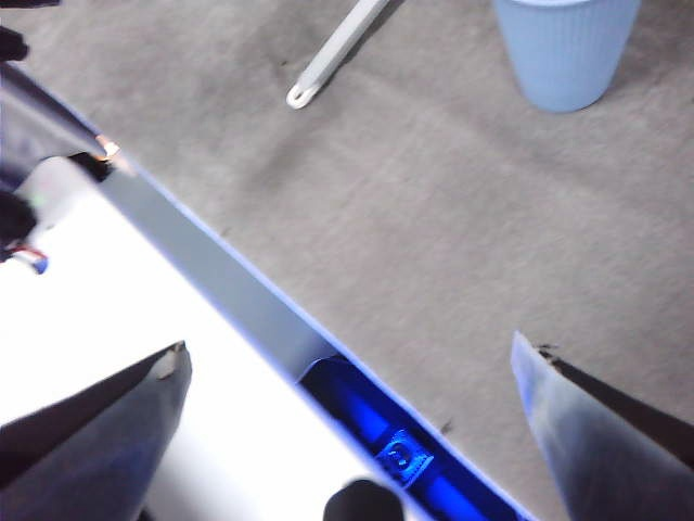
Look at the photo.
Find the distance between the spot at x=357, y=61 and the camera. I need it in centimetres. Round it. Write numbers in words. Thirty-nine centimetres
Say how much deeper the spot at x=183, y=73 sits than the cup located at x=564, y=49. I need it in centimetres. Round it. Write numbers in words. Twenty centimetres
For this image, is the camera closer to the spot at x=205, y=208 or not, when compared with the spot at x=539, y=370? No
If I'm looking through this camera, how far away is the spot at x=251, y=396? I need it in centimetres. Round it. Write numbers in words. Thirty-three centimetres
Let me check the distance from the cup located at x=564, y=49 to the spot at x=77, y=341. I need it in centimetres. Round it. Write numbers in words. Forty centimetres
